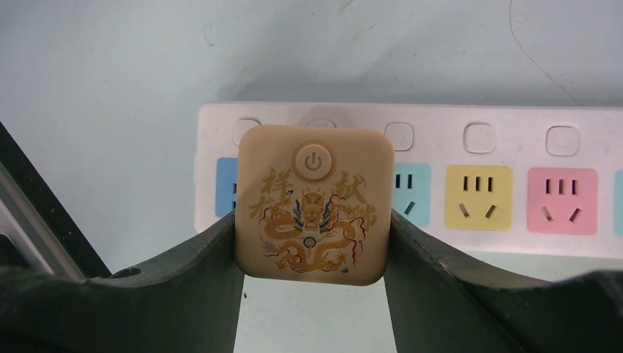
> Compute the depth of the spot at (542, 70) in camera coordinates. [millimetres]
about 192 mm
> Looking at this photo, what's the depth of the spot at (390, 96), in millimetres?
about 200 mm
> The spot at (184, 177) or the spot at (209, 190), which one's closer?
the spot at (209, 190)
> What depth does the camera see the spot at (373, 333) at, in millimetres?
about 198 mm
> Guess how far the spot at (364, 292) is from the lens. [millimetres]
about 199 mm
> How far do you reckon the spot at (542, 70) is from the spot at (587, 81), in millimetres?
about 27 mm
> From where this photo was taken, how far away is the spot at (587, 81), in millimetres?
about 190 mm
